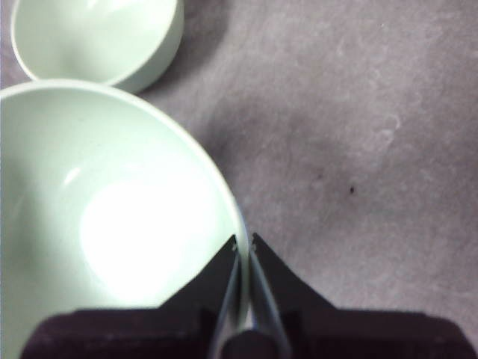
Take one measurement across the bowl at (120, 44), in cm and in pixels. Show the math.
Real span: about 12.6 cm
Edges: (13, 46), (178, 46)
Apparent span = 178 - 13 = 165 px
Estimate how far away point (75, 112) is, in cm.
14.2
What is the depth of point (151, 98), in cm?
28.9
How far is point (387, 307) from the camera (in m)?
0.222
